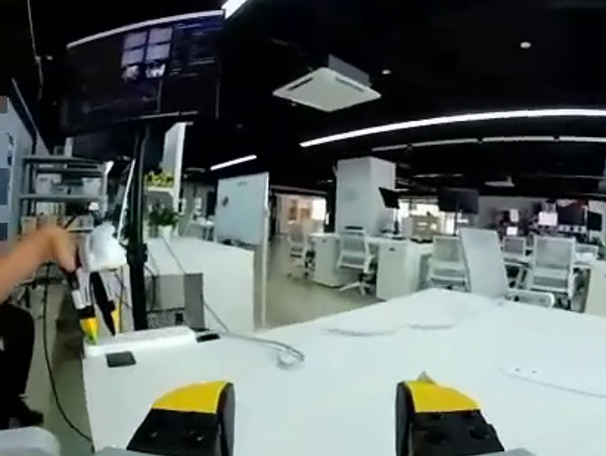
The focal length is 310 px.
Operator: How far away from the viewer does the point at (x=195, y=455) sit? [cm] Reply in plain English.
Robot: The point at (x=195, y=455) has a depth from the camera of 5.9 centimetres.
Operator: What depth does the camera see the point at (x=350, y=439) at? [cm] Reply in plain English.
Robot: The depth of the point at (x=350, y=439) is 28.9 centimetres.
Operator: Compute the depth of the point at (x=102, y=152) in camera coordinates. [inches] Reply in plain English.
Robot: The estimated depth of the point at (x=102, y=152) from the camera is 49.8 inches.
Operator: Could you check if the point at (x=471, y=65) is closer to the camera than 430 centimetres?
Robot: yes
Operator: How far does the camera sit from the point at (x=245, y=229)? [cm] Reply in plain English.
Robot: Relative to the camera, the point at (x=245, y=229) sits at a depth of 267.0 centimetres.
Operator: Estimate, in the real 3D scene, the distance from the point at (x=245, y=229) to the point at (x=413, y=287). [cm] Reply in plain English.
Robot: The point at (x=245, y=229) and the point at (x=413, y=287) are 225.2 centimetres apart.
